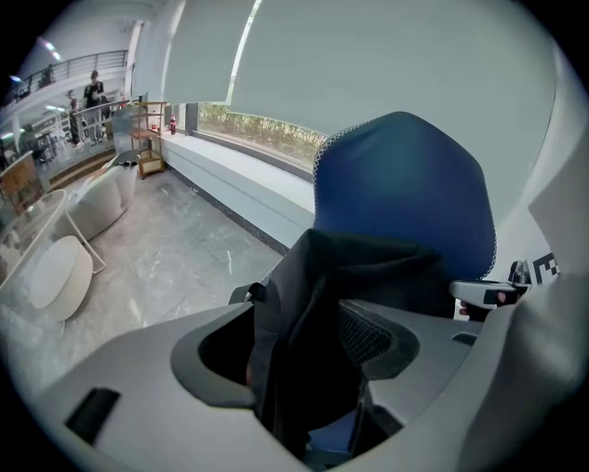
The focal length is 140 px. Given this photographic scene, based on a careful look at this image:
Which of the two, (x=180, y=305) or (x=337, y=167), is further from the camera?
(x=180, y=305)

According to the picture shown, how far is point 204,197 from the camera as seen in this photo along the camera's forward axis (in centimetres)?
106.0

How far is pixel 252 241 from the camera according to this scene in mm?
892

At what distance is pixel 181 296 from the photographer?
0.543 metres

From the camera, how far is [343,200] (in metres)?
0.302

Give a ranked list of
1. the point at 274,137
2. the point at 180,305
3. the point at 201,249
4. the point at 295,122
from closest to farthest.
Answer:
the point at 180,305
the point at 295,122
the point at 201,249
the point at 274,137

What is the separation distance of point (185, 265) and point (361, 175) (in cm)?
88.2

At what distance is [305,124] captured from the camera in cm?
59.0

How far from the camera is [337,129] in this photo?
0.538 metres

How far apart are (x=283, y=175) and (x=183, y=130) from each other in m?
1.573

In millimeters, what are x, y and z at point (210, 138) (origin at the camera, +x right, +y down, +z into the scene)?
(-812, -942, 1071)

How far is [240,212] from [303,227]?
46.2 centimetres

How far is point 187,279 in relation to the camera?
23.85 inches

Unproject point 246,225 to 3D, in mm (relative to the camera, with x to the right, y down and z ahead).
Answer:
(-327, -69, 917)

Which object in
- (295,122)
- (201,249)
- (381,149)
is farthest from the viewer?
(201,249)

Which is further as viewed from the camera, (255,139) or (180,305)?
(255,139)

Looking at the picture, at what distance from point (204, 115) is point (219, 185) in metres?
1.183

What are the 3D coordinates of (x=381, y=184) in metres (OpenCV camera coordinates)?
(0.189, -0.111, 0.263)

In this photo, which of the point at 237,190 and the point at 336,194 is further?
the point at 237,190

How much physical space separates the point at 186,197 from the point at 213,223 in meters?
0.459

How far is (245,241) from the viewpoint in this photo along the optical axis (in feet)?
2.877

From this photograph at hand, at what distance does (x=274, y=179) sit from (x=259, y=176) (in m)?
0.089

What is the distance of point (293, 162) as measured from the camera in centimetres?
90.2
